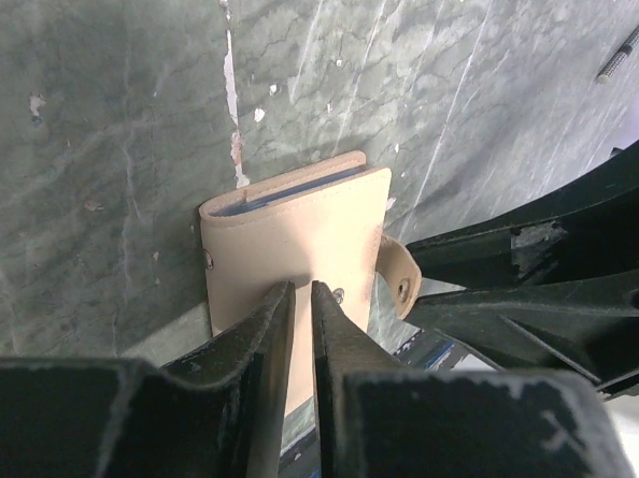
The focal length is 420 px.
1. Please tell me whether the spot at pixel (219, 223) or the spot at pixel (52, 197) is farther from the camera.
the spot at pixel (219, 223)
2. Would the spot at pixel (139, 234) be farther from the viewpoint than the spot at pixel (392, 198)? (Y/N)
N
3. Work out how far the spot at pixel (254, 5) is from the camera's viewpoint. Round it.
0.11 meters
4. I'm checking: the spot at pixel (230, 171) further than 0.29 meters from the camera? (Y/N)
N
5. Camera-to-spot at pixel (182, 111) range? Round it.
0.11 meters
